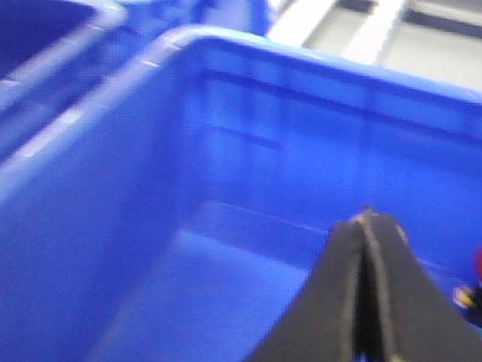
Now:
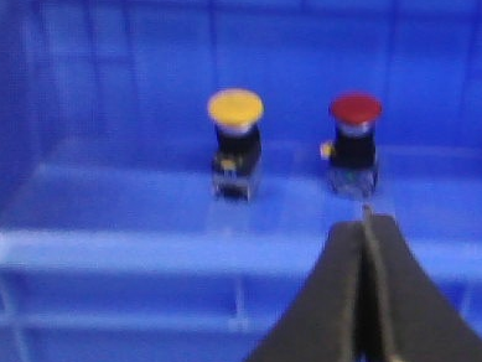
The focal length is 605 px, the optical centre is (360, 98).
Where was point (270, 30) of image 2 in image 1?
[426, 148]
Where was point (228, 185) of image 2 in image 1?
hidden
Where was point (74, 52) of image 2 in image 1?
[230, 126]
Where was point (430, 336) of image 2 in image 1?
on the gripper
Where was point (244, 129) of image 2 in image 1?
hidden
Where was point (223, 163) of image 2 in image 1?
hidden
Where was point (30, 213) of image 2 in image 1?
[164, 290]
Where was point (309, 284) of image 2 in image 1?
on the gripper
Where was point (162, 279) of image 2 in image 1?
out of view
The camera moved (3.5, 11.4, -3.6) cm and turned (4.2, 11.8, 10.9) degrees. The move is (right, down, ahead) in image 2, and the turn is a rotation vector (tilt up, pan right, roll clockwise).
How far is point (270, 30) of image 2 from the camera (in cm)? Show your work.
Match in image 1: (426, 148)
Lens distortion: small
Without the rotation = (426, 148) rotated by (-4.2, -11.8, -10.9) degrees = (314, 191)
Parallax in y = 191 - 30 = 161 px
Pixels from centre = 191 - 98 = 93 px
Depth = (focal length * move down - pixels from centre * move ahead) / parallax = (605 * 11.4 - 93 * (-3.6)) / 161 = (6897 - (-334.8)) / 161 = 7231.8 / 161 = 44.9 cm
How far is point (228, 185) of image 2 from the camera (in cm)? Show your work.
Match in image 1: hidden, so can't triangulate
Depth: about 43.0 cm
